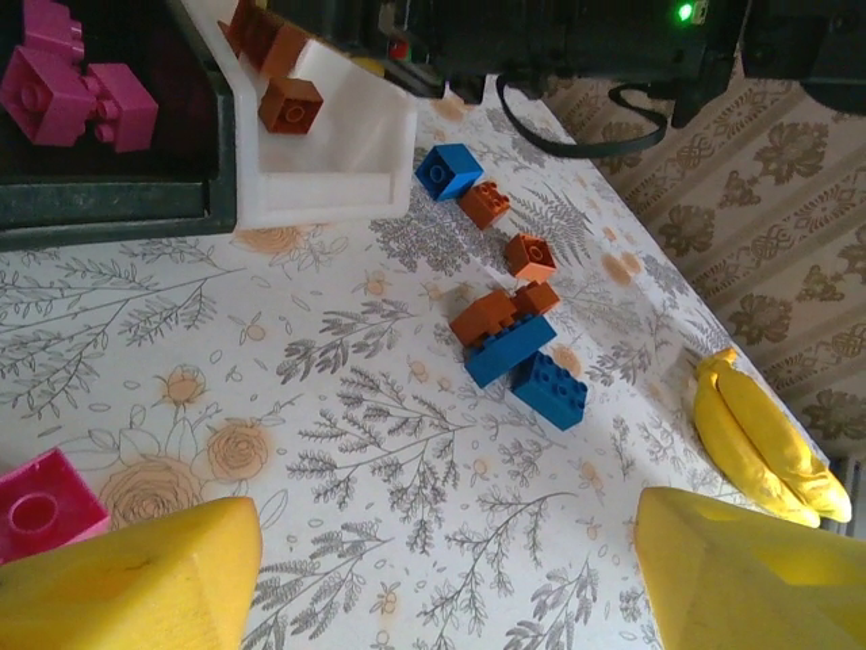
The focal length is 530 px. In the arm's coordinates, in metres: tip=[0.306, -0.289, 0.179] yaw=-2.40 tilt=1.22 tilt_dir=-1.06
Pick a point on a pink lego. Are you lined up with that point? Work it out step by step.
Pink lego: at (127, 109)
Going straight down, the gripper lands: below the picture
Error right in the picture ≈ -0.116 m
Error up in the picture ≈ 0.221 m
Picture right, in the arm's axes = (cos(yaw), sin(yaw)) = (cos(-2.40), sin(-2.40)) = (-0.737, -0.675)
Picture up, in the arm's axes = (-sin(yaw), cos(yaw)) = (0.675, -0.737)
Move = error right * picture right + error up * picture up = -0.116 * (-0.737, -0.675) + 0.221 * (0.675, -0.737) = (0.235, -0.085) m
Goal = tip + move = (0.306, -0.289) + (0.235, -0.085) = (0.541, -0.374) m
Length of the move = sqrt(0.235^2 + (-0.085)^2) = 0.250 m
Lined up (within 0.02 m)? 0.250 >= 0.02, so no
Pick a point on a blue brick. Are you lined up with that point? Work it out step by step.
Blue brick: at (449, 169)
Going straight down, the gripper lands: below the picture
Error right in the picture ≈ 0.083 m
Error up in the picture ≈ 0.329 m
Picture right, in the arm's axes = (cos(yaw), sin(yaw)) = (cos(-2.40), sin(-2.40)) = (-0.737, -0.675)
Picture up, in the arm's axes = (-sin(yaw), cos(yaw)) = (0.675, -0.737)
Move = error right * picture right + error up * picture up = 0.083 * (-0.737, -0.675) + 0.329 * (0.675, -0.737) = (0.161, -0.298) m
Goal = tip + move = (0.306, -0.289) + (0.161, -0.298) = (0.467, -0.587) m
Length of the move = sqrt(0.161^2 + (-0.298)^2) = 0.339 m
Lined up (within 0.02 m)? 0.339 >= 0.02, so no
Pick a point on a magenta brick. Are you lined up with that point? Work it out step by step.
Magenta brick: at (46, 98)
Going straight down, the gripper lands: below the picture
Error right in the picture ≈ -0.145 m
Error up in the picture ≈ 0.206 m
Picture right, in the arm's axes = (cos(yaw), sin(yaw)) = (cos(-2.40), sin(-2.40)) = (-0.737, -0.675)
Picture up, in the arm's axes = (-sin(yaw), cos(yaw)) = (0.675, -0.737)
Move = error right * picture right + error up * picture up = -0.145 * (-0.737, -0.675) + 0.206 * (0.675, -0.737) = (0.246, -0.054) m
Goal = tip + move = (0.306, -0.289) + (0.246, -0.054) = (0.552, -0.343) m
Length of the move = sqrt(0.246^2 + (-0.054)^2) = 0.252 m
Lined up (within 0.02 m)? 0.252 >= 0.02, so no
